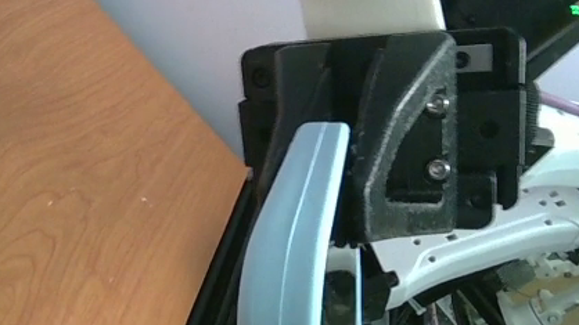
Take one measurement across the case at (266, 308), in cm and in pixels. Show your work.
Actual span ≈ 1.3 cm
Endpoints: (237, 305), (322, 314)
Apparent span = √((322 − 237)² + (314 − 305)²) = 85 px
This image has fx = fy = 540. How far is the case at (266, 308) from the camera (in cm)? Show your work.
Distance from the camera = focal length × actual span / apparent span = 540 × 1.3 / 85 = 8.3 cm
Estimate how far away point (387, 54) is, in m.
0.156
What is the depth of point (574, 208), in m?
0.454
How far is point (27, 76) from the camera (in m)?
0.486
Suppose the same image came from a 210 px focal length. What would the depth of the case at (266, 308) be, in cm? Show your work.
Distance from the camera = focal length × actual span / apparent span = 210 × 1.3 / 85 = 3.2 cm
